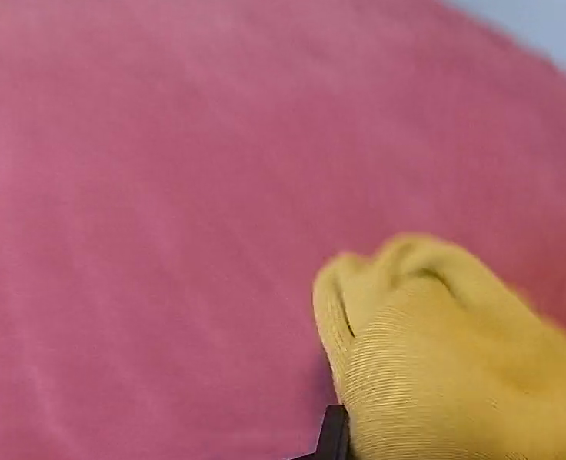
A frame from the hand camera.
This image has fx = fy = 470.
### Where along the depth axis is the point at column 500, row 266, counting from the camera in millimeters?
290 millimeters

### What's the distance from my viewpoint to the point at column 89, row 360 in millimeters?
228 millimeters

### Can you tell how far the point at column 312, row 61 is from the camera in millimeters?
497 millimeters

